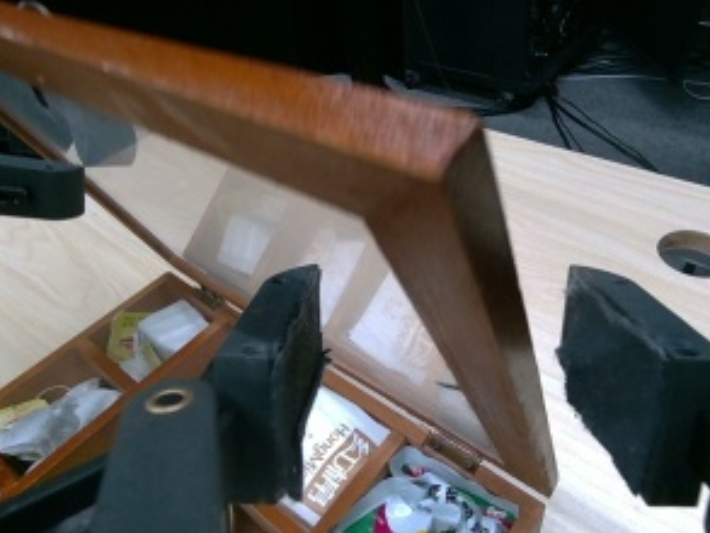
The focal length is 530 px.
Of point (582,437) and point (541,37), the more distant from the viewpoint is point (541,37).
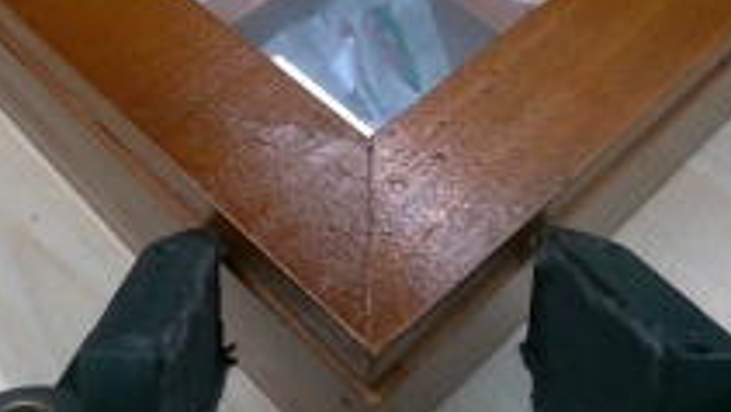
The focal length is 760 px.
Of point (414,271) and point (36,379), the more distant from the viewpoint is point (36,379).
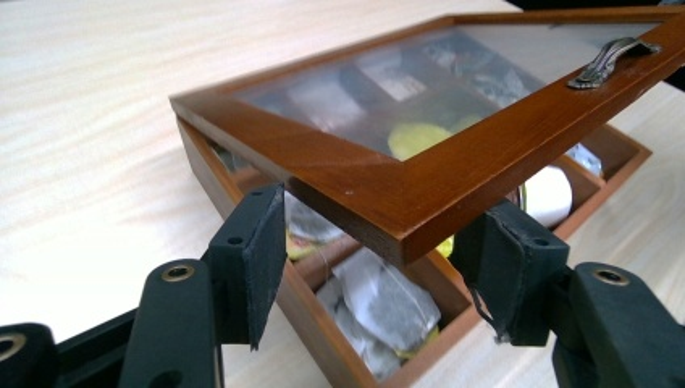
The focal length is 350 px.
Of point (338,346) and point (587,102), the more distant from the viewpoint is point (338,346).
